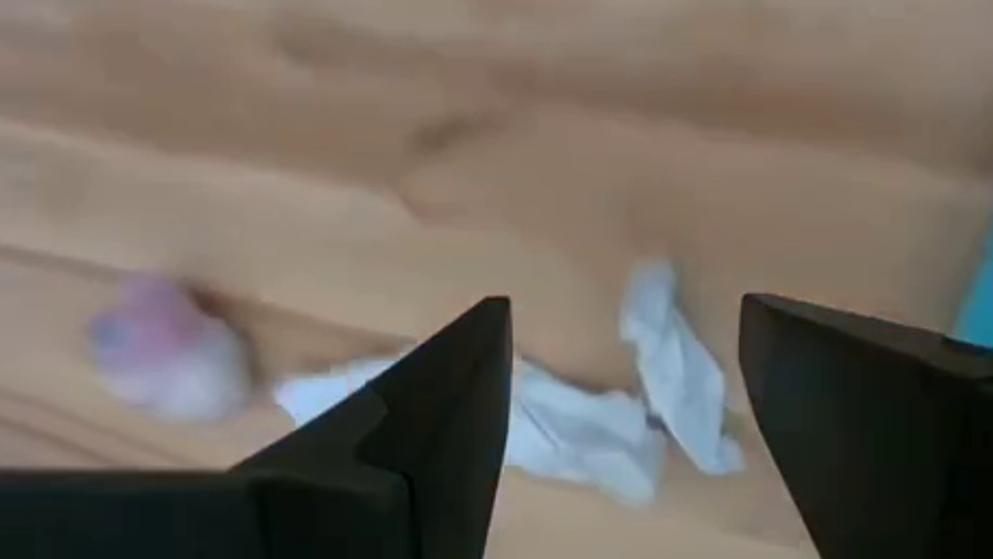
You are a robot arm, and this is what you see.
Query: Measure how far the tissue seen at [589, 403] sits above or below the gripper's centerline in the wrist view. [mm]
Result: Down by 88 mm.
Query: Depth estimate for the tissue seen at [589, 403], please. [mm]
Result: 231 mm.
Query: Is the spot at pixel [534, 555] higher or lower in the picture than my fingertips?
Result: Lower.
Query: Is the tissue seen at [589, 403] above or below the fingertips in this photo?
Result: Below.
